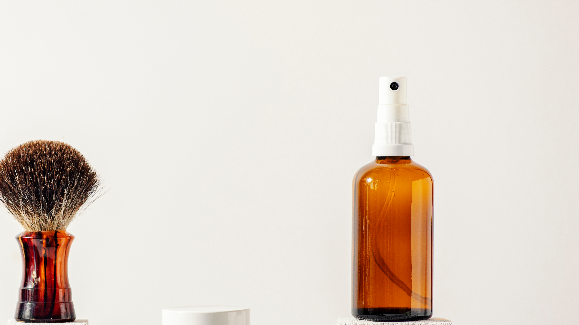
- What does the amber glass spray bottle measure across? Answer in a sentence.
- My estimate is 4.4 centimetres.
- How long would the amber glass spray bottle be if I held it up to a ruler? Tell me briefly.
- around 13.3 centimetres
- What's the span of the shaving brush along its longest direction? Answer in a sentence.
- I make the shaving brush about 10.1 centimetres.
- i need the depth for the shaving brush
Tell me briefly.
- Estimated at 72.1 centimetres.
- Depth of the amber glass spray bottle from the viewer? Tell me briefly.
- Estimated at 71.5 centimetres.
